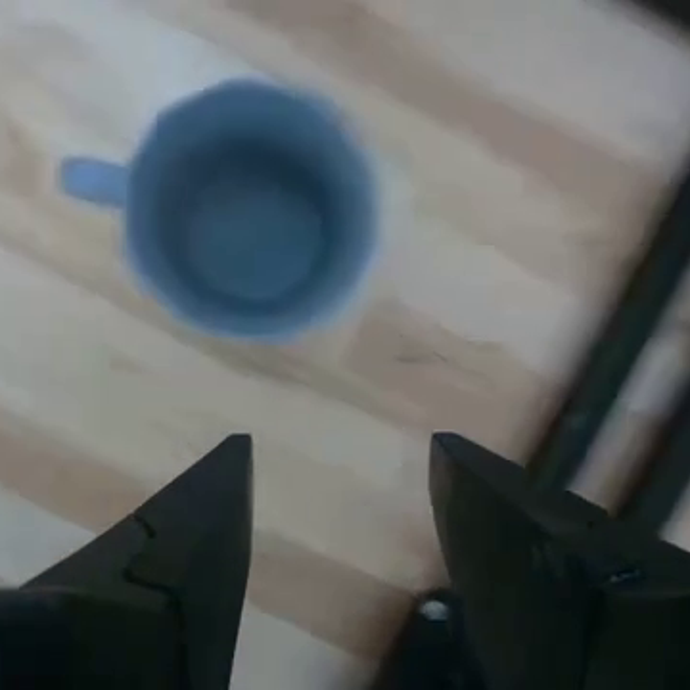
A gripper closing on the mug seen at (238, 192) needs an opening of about nine centimetres.
